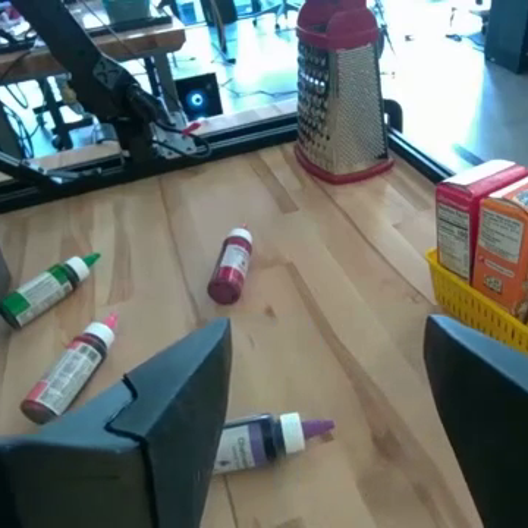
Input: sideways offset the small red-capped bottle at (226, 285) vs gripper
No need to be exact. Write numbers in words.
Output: eight centimetres to the left
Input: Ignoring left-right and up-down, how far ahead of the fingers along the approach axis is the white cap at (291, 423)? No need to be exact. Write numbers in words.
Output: nineteen centimetres
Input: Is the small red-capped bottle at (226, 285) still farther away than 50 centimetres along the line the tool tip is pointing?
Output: nope
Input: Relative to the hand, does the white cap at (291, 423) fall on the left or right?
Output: left
